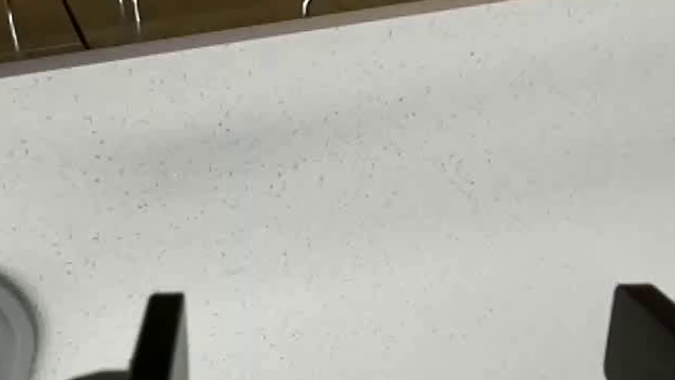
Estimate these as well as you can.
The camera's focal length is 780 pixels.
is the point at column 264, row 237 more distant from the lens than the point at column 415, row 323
No

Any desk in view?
Yes

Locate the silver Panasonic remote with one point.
Silver Panasonic remote not found

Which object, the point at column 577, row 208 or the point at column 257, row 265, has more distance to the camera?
The point at column 577, row 208

